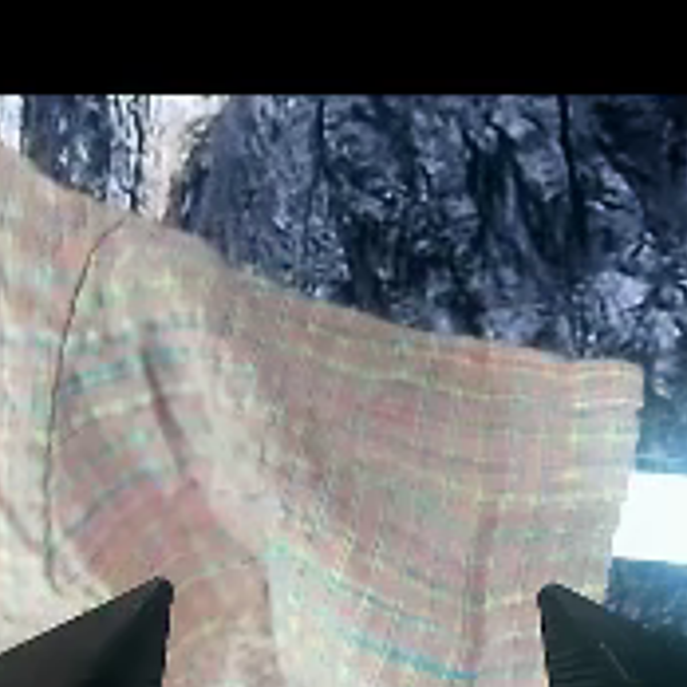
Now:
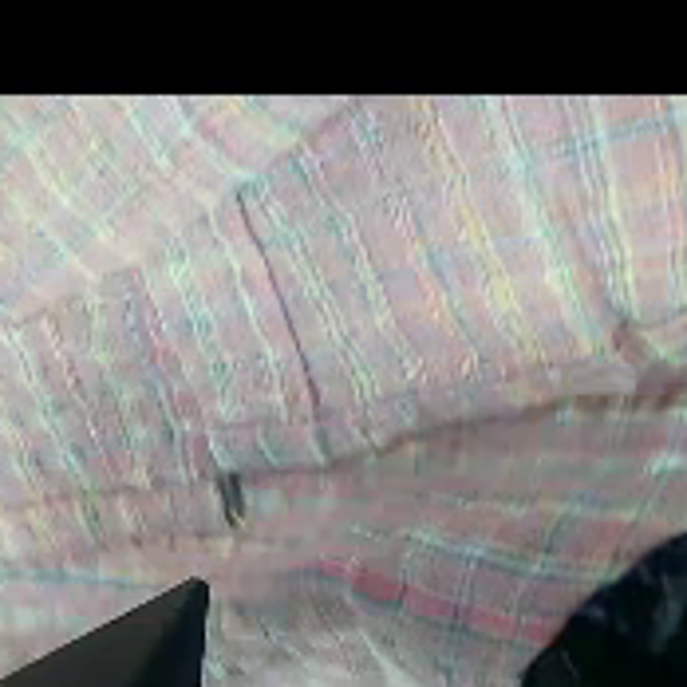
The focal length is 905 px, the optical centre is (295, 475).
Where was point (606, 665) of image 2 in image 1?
on the gripper
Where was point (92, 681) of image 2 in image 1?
on the gripper
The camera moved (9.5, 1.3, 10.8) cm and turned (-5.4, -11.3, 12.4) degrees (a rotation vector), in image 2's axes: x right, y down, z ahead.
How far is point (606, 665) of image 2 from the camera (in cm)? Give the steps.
Match in image 1: it moves with the camera, so can't triangulate
Depth by eye ≈ 12.6 cm
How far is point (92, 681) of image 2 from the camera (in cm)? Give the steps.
Match in image 1: it moves with the camera, so can't triangulate
Depth by eye ≈ 11.7 cm
